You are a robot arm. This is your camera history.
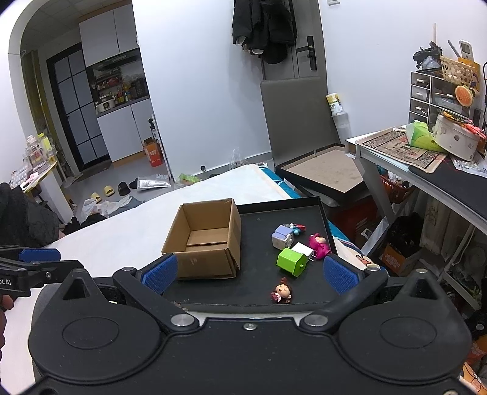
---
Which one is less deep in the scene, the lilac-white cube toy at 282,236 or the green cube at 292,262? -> the green cube
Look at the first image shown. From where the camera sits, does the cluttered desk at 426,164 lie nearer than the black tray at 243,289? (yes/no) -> yes
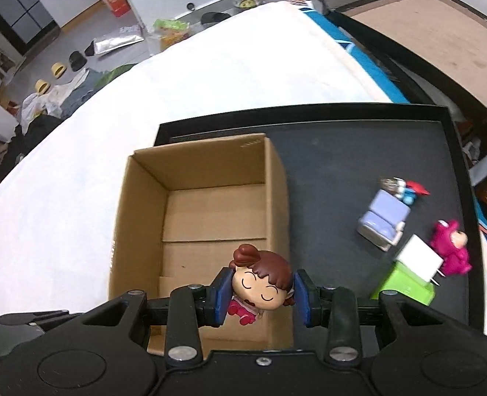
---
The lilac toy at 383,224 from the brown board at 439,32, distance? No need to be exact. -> ~518 millimetres
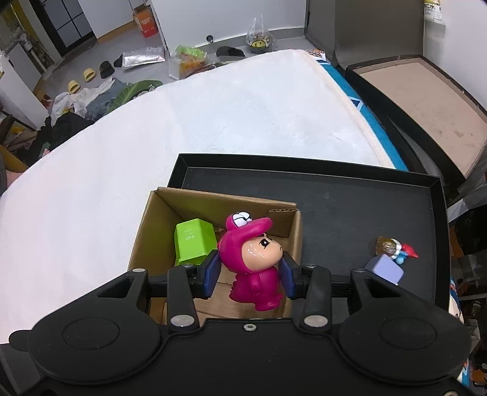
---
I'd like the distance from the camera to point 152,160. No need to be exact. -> ~370 millimetres
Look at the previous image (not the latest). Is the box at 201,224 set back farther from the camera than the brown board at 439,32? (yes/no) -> no
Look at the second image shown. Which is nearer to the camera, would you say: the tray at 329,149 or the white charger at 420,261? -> the white charger
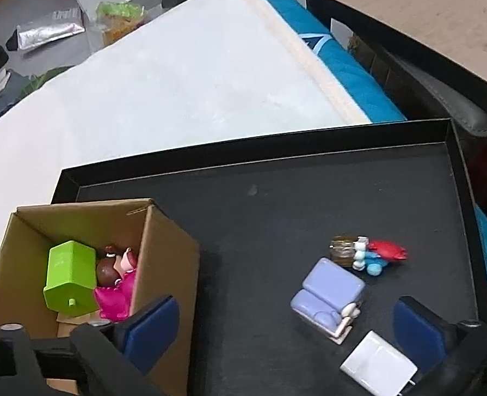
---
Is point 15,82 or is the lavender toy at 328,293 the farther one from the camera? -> point 15,82
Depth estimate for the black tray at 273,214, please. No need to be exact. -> ~369 millimetres
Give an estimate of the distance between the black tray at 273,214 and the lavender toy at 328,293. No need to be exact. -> ~109 millimetres
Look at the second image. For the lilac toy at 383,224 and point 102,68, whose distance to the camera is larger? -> point 102,68
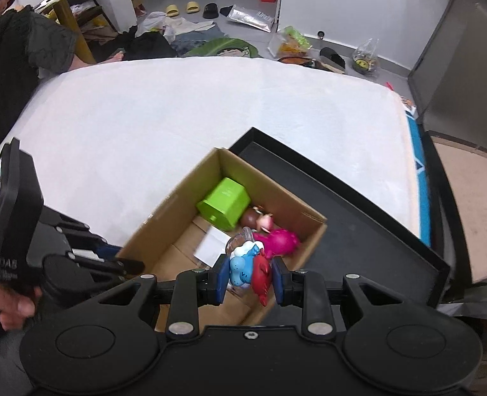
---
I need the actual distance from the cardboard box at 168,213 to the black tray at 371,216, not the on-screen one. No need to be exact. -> ~298 millimetres
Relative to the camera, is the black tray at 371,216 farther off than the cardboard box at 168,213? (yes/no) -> yes
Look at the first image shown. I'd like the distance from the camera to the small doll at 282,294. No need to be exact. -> ~424 millimetres
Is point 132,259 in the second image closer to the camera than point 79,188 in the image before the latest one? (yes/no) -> yes
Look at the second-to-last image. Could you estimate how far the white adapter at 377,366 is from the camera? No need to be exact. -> ~265 millimetres
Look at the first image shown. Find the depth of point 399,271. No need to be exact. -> ~770 millimetres
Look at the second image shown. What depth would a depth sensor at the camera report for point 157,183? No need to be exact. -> ~337 millimetres
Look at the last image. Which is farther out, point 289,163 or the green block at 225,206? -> point 289,163
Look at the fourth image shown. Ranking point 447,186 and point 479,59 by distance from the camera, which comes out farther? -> point 479,59
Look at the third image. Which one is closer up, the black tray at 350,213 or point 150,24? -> the black tray at 350,213
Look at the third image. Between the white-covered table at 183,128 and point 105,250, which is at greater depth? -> the white-covered table at 183,128
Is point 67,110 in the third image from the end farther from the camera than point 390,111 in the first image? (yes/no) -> yes
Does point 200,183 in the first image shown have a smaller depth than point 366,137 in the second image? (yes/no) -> no
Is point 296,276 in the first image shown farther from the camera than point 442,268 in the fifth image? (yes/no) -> yes
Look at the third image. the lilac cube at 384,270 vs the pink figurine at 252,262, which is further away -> the lilac cube
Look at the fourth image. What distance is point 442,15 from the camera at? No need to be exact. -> ~472 millimetres
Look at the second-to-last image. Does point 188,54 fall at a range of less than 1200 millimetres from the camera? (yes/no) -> yes
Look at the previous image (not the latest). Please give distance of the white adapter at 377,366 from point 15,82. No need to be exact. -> ~1702 millimetres
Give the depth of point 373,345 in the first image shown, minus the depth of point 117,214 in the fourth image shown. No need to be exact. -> -263 millimetres
